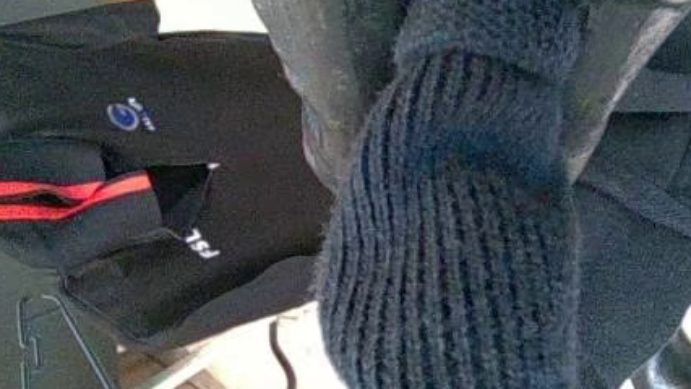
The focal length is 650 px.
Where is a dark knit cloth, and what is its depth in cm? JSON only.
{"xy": [450, 263], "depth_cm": 5.5}
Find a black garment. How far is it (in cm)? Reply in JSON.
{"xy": [83, 96], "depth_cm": 69.1}
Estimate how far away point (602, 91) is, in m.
0.070
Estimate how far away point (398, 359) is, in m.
0.055
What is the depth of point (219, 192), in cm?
76.1
